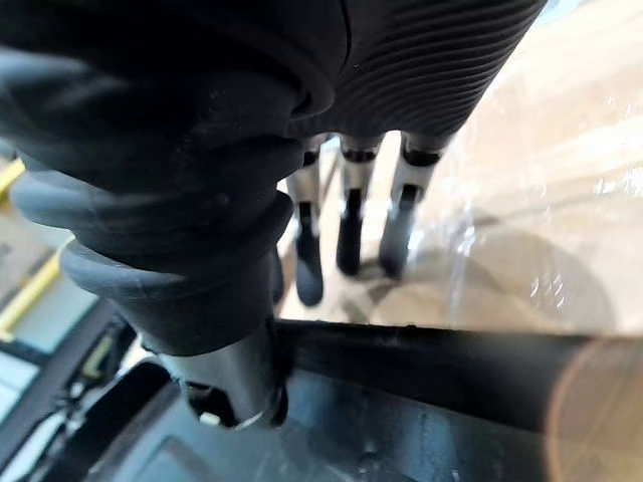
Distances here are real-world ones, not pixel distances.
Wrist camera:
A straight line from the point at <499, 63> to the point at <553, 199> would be 88 millimeters long.
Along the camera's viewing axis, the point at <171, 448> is 147 millimeters out.
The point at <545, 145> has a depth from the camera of 141 millimeters.
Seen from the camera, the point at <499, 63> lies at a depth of 65 millimeters.
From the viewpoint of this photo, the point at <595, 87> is 137 millimeters away.
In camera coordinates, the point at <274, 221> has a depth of 67 millimeters.
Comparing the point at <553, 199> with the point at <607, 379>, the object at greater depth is the point at <553, 199>.
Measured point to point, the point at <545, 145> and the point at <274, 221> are 146 millimeters apart.
